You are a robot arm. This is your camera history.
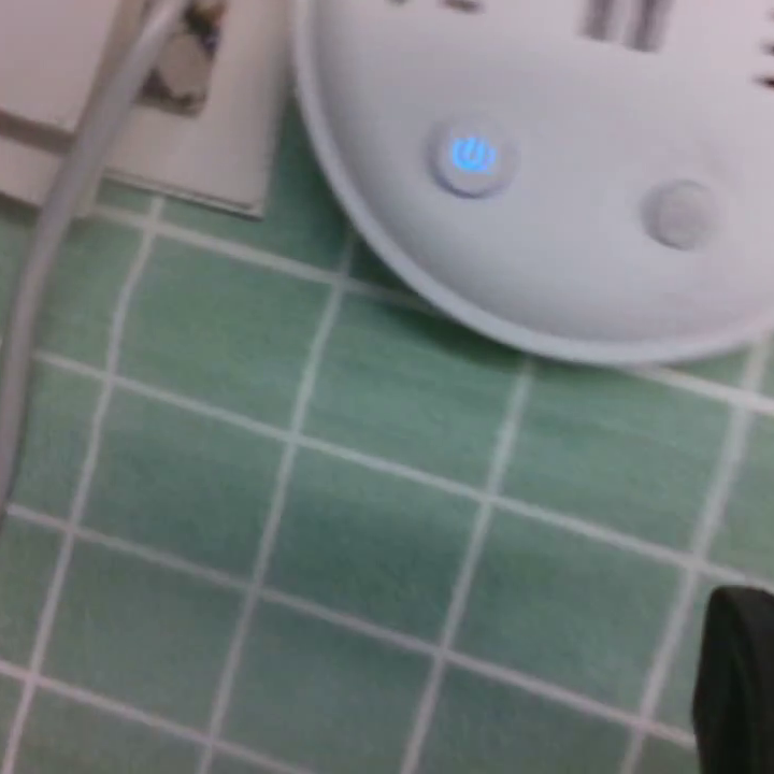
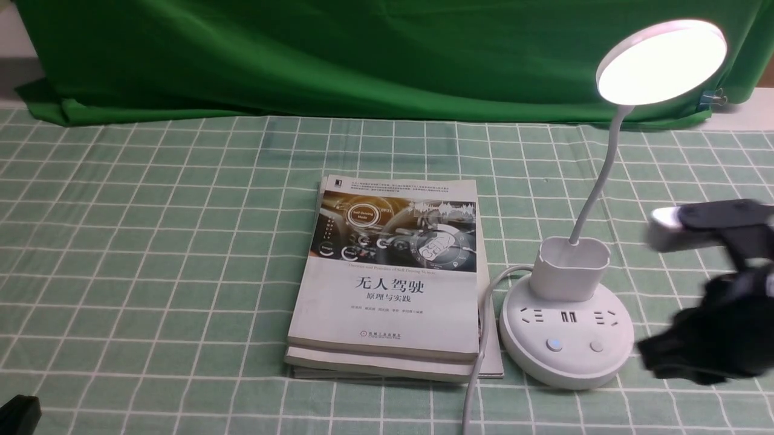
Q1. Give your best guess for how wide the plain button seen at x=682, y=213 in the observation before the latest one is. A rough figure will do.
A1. ~14 millimeters

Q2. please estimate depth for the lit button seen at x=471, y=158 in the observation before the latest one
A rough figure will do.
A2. ~194 millimeters

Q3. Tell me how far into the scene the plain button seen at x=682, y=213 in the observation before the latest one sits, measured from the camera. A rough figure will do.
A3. ~190 millimeters

